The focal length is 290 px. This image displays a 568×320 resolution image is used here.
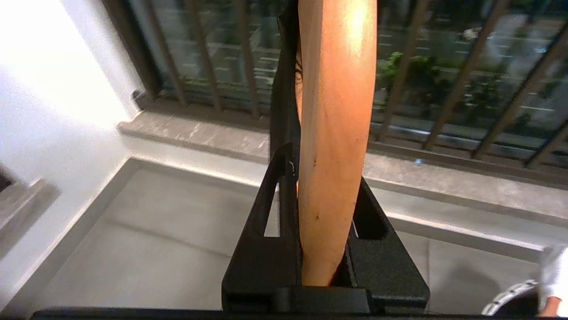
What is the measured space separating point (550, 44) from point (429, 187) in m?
0.404

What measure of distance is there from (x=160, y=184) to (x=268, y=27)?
800 millimetres

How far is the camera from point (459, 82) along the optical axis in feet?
2.181

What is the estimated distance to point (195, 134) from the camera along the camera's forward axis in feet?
3.219

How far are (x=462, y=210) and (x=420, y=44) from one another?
0.519 m

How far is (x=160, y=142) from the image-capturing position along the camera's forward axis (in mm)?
1022

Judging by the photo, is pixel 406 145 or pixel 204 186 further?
pixel 204 186

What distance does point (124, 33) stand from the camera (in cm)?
85.9

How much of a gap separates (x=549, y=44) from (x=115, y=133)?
127.2 centimetres

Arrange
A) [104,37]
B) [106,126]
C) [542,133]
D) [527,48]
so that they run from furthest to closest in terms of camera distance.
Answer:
[106,126]
[104,37]
[542,133]
[527,48]

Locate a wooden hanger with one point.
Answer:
[337, 111]

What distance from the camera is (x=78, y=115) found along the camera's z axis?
0.932 metres

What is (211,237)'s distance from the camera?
1.046 m

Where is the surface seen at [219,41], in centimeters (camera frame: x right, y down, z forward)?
(-17.0, -32.3, 78.6)

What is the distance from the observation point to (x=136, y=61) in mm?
929

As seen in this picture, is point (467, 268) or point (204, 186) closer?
point (467, 268)

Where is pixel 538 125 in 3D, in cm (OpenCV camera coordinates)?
(63.3, -8.9, 71.2)

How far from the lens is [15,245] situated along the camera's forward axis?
0.879 meters
